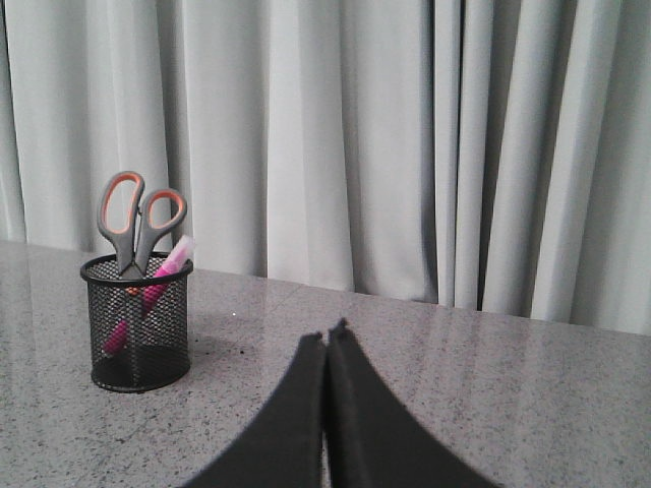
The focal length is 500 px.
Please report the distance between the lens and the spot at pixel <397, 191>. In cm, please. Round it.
68cm.
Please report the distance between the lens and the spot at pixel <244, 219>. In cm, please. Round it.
73cm.
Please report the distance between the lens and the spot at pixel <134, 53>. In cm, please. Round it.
69cm.
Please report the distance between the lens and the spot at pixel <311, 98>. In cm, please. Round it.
64cm.
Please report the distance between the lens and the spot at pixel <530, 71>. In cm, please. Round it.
59cm.
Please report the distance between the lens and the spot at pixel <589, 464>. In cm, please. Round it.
35cm.
